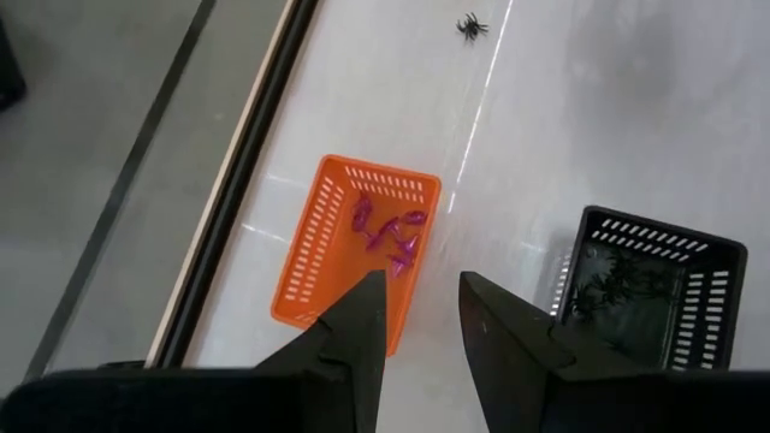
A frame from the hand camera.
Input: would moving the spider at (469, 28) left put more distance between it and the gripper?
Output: No.
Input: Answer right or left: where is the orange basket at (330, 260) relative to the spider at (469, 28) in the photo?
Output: Left.
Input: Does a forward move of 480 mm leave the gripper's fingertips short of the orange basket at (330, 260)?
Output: No.
